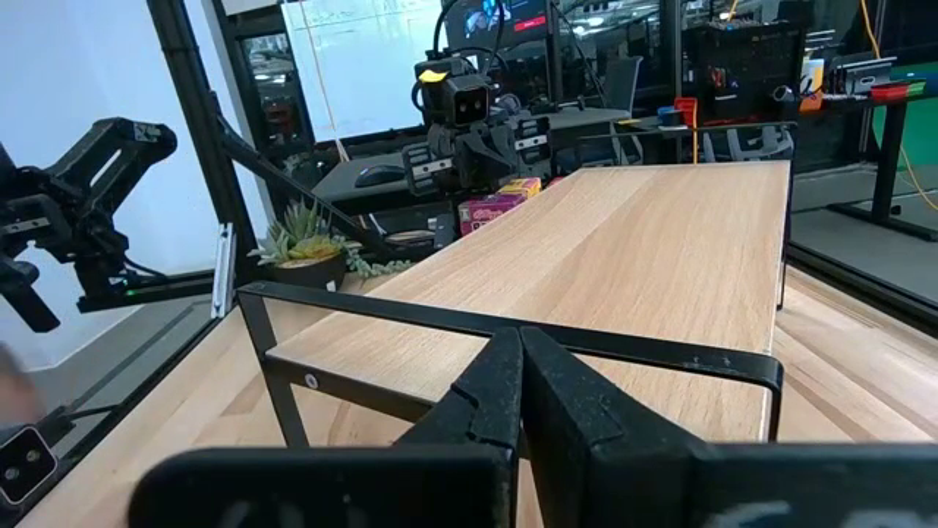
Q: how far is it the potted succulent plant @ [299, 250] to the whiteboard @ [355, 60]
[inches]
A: 123.1 inches
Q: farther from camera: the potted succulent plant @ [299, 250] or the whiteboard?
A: the whiteboard
